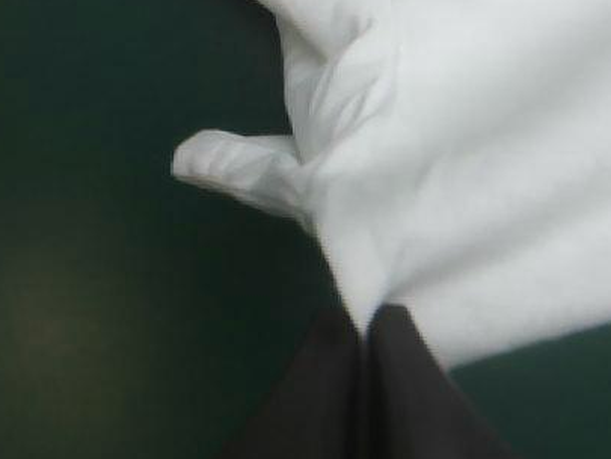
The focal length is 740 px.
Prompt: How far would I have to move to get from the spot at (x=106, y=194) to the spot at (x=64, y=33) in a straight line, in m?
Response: 0.055 m

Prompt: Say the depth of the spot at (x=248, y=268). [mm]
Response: 256 mm

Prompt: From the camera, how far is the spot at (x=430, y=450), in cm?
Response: 7.8 cm

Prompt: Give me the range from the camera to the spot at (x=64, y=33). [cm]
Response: 25.3 cm

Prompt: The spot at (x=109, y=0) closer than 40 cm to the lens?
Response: Yes

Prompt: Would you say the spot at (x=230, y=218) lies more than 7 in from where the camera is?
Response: Yes

